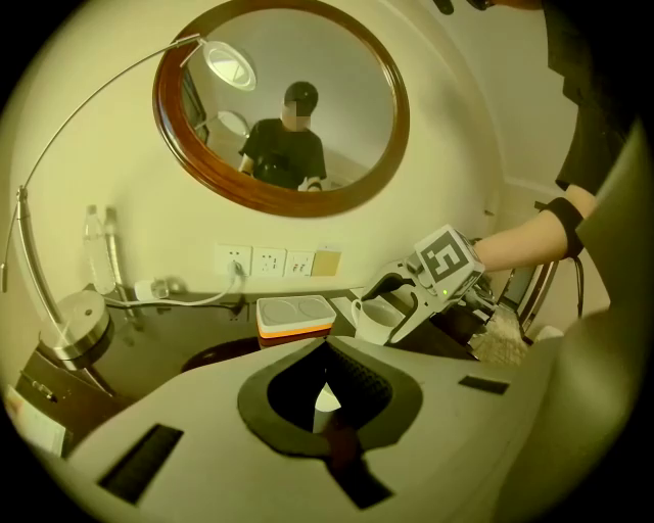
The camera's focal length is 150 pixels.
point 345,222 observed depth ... 50.5 centimeters
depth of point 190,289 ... 35.2 centimeters
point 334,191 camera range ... 42.4 centimeters
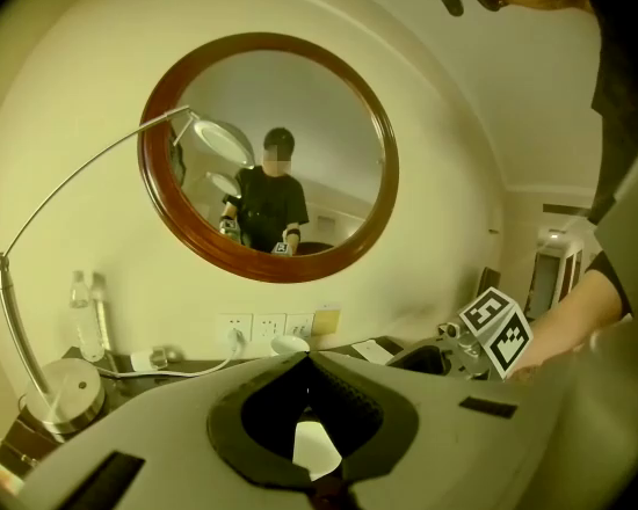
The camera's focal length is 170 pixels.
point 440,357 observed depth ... 19.5 centimeters
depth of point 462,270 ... 116.9 centimeters
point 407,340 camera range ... 86.8 centimeters
